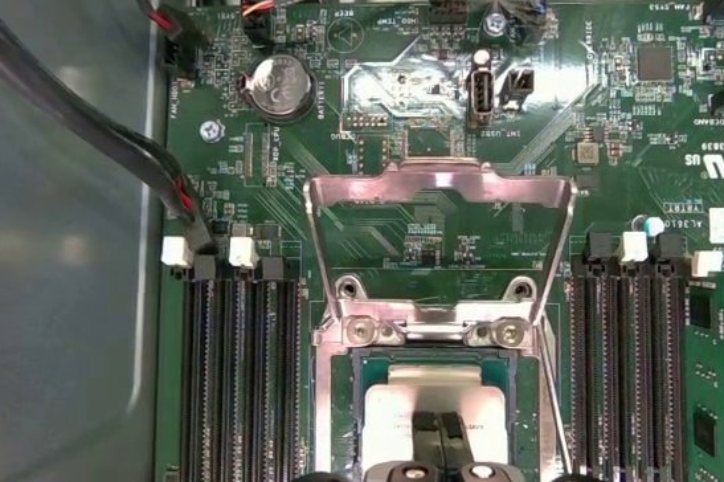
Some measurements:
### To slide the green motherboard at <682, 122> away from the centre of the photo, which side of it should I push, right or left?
Left.

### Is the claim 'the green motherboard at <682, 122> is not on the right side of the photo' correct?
No.

